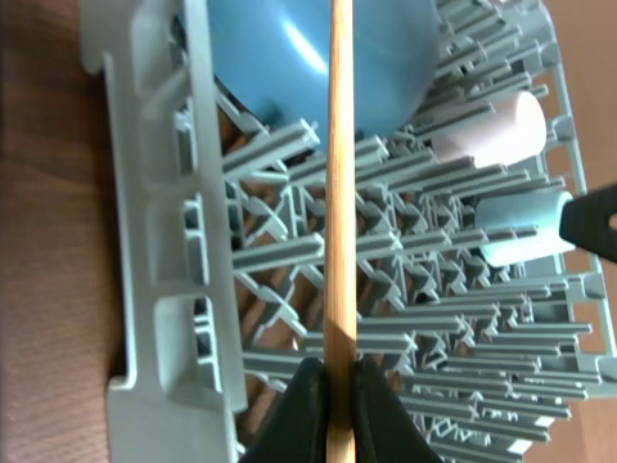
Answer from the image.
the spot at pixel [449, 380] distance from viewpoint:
312 mm
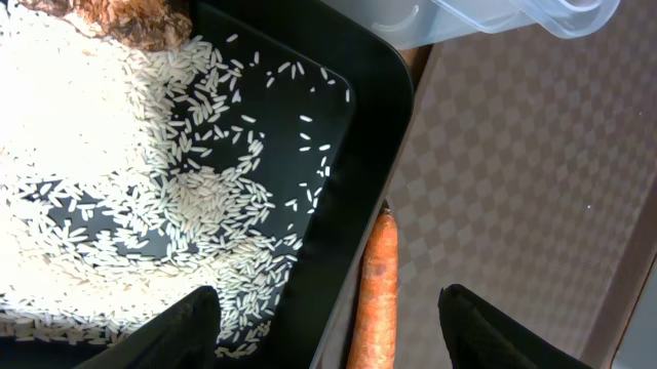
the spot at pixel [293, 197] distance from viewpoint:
178 mm
